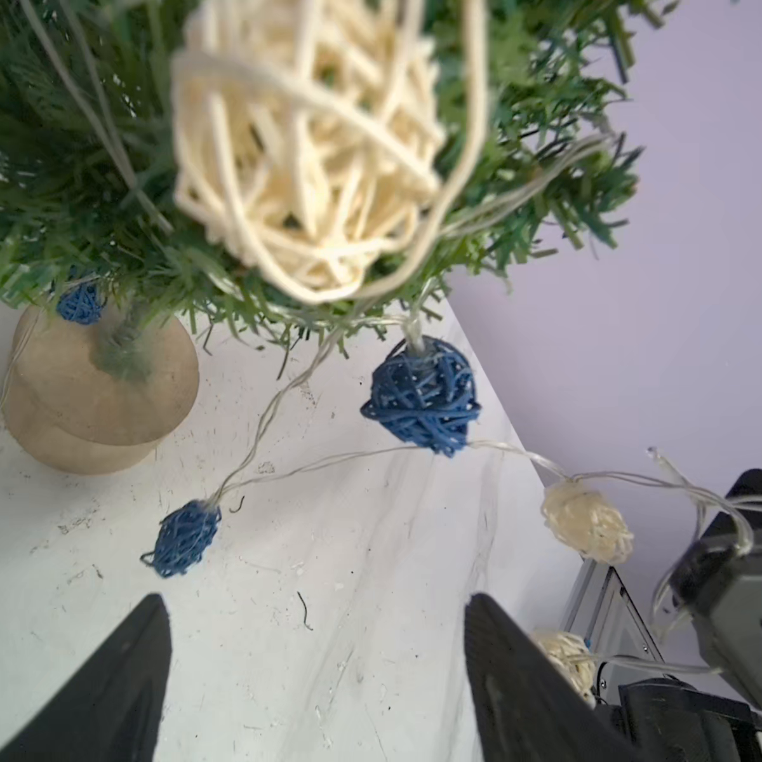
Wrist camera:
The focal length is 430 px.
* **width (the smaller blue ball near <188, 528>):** 2.3 centimeters
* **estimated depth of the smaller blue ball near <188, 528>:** 18.9 centimeters
